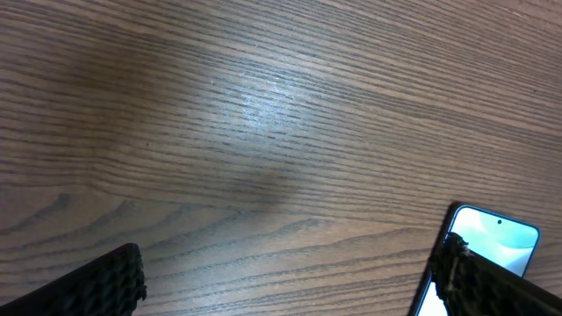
Q: lateral offset of the phone from the end effector's fingertips. Use centimetres.
right 18.4 cm
What is the forward (approach-axis) distance from the jaw tips to the phone in centimetres?
about 11.3 cm
